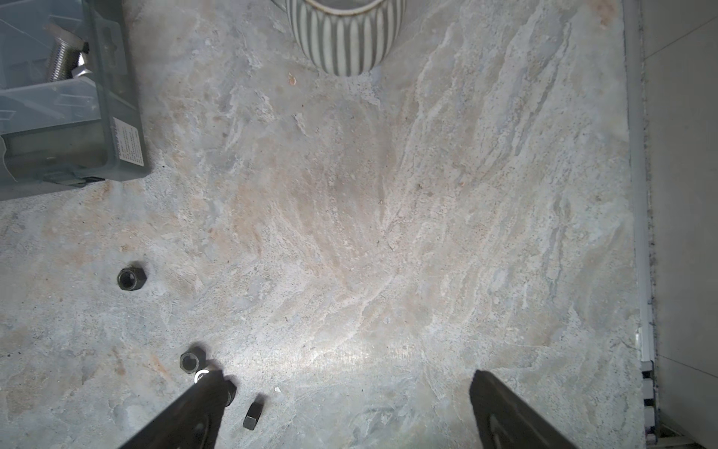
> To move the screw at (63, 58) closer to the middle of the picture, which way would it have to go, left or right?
right
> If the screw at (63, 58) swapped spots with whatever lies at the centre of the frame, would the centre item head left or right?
left
